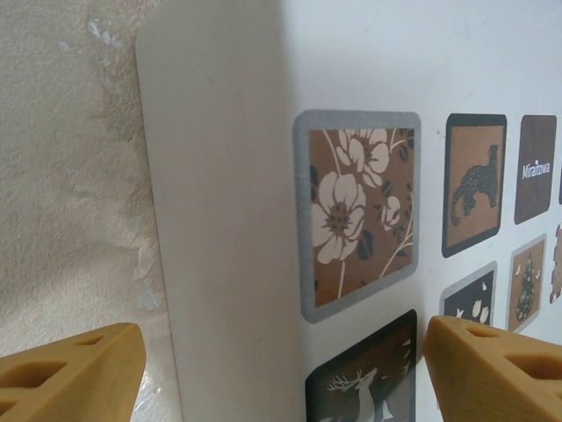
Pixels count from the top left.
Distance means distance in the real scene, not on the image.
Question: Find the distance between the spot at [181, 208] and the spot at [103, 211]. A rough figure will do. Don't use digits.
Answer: thirty-six millimetres

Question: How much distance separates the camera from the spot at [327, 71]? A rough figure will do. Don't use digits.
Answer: sixty millimetres

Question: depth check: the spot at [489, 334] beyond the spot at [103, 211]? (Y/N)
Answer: N

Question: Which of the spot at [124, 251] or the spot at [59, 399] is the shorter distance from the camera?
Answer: the spot at [59, 399]

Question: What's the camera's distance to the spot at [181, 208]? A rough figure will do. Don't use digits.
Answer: one hundred one millimetres

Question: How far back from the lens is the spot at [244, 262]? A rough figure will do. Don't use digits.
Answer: seventy-five millimetres

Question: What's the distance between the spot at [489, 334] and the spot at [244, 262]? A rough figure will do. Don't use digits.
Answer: fifty-eight millimetres

